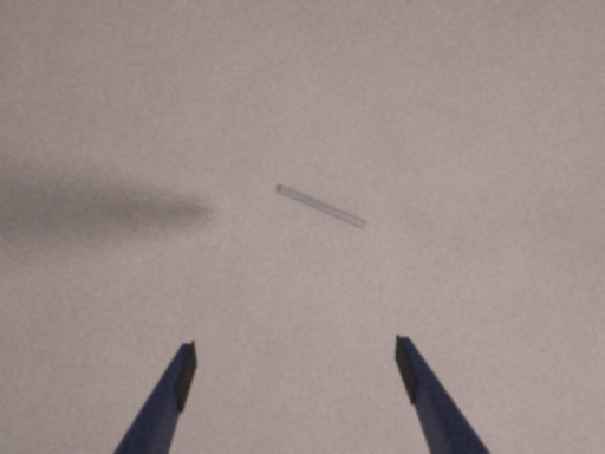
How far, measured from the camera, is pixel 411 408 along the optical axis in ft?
0.892

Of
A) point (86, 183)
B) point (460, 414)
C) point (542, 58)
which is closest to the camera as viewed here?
point (460, 414)

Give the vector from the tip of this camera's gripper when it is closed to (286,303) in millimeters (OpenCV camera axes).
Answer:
(-8, 8, 132)

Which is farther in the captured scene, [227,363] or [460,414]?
[227,363]

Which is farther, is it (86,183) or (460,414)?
(86,183)

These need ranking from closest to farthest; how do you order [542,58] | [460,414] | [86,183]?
[460,414] < [542,58] < [86,183]

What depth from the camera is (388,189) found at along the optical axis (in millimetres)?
270

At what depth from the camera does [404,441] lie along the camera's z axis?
27.3 cm

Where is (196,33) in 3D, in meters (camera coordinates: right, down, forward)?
(-0.070, -0.128, 0.277)

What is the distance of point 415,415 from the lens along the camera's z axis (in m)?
0.272

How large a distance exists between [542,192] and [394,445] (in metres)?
0.188

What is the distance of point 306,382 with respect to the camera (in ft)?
0.907

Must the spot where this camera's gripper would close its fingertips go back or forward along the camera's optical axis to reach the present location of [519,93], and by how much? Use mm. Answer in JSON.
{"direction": "forward", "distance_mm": 119}

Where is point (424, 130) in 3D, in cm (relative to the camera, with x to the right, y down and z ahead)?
(7.8, -6.2, 26.8)

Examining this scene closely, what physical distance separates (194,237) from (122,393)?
11.8cm

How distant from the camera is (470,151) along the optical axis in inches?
10.47

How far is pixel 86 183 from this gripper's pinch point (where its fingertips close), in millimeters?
213

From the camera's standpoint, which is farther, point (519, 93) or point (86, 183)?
point (86, 183)

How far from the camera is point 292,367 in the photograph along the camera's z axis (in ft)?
0.908

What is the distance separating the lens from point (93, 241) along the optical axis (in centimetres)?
28.5

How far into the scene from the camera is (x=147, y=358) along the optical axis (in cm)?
28.4

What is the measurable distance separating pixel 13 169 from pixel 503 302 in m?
0.338

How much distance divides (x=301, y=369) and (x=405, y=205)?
127mm

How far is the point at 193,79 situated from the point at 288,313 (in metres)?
0.167

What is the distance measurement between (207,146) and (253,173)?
1.41 inches

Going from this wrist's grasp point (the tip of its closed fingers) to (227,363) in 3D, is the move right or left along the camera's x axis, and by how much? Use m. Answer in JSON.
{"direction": "left", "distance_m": 0.048}

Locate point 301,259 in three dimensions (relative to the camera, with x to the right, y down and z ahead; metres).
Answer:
(0.000, 0.021, 0.275)
